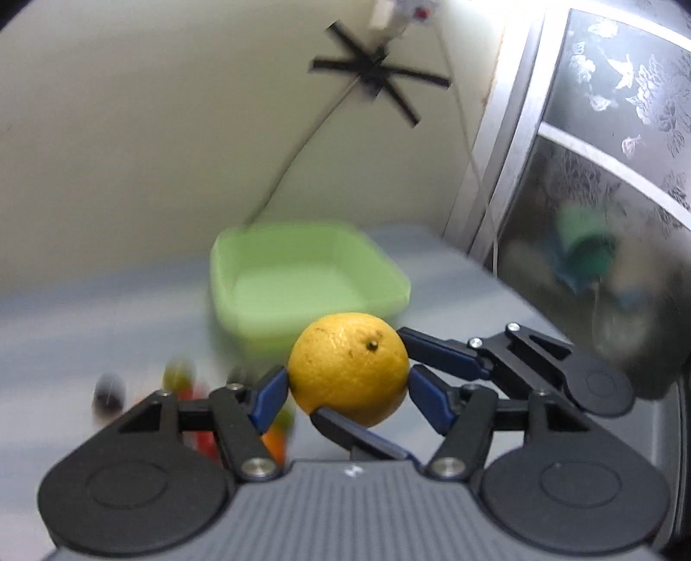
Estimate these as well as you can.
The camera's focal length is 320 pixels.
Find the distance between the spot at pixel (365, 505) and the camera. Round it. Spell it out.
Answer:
Two inches
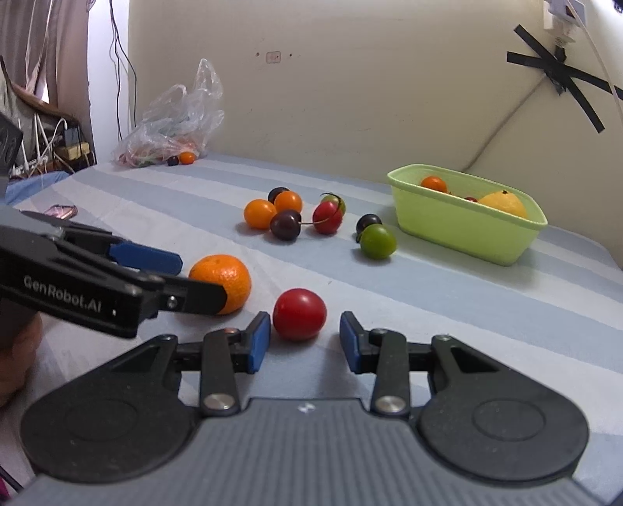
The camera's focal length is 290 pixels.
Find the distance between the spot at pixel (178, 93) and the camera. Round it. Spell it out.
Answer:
Nineteen inches
